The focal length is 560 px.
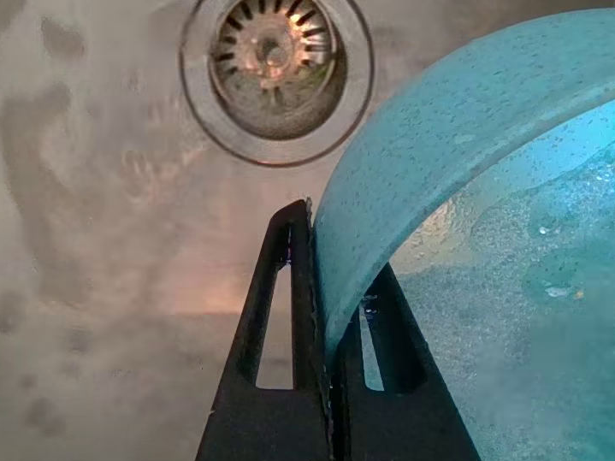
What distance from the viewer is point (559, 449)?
7.03 inches

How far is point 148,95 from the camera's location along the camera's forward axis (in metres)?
0.286

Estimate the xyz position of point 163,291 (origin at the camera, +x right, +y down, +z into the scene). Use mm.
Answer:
(-83, 35, 313)

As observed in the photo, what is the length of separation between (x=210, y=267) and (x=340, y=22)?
15.5cm

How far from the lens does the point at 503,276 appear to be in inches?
7.19

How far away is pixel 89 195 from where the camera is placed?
28.8cm

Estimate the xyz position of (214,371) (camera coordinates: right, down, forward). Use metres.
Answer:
(-0.057, 0.085, 0.330)

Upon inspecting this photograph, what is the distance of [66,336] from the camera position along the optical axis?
0.298 m

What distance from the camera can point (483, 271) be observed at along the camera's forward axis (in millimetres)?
181

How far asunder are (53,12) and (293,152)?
0.145 metres

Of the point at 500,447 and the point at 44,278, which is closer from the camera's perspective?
the point at 500,447

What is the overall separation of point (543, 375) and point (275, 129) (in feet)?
0.634

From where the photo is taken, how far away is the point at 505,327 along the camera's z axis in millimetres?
185

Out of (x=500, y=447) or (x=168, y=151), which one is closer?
(x=500, y=447)

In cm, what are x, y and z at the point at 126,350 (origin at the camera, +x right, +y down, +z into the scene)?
(-10.5, 6.9, 31.1)

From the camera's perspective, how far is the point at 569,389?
0.185 m

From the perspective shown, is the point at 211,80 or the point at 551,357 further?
the point at 211,80

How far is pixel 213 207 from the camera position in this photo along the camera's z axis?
0.315 meters

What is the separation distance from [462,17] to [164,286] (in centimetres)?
23.5

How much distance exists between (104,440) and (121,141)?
0.174 m

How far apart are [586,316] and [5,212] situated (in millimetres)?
264
